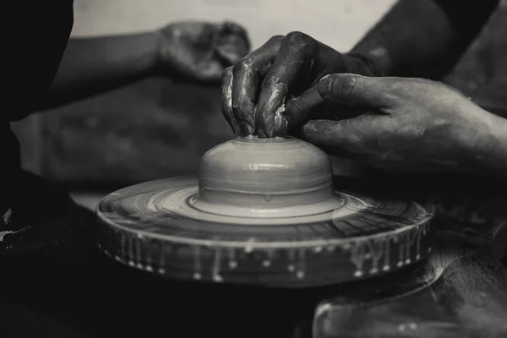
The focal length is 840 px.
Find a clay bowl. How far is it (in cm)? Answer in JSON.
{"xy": [264, 179], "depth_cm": 78.7}
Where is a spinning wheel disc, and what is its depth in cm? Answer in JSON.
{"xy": [262, 241], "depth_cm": 70.4}
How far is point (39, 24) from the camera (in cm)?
85.7
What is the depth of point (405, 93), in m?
0.804
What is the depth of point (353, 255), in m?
0.709
